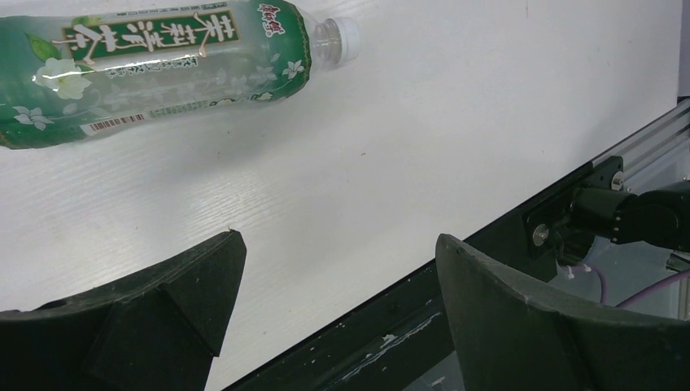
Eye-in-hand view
- How far left/right must the TCP travel to sit in line with the bottle?
- With respect to the gripper tips, the lateral displacement of the bottle is 12.2 cm left.
- Tell me the along-axis distance from the gripper's tips to the bottle.
- Measured along the approach axis, the fingertips are short of the bottle by 7.9 cm.
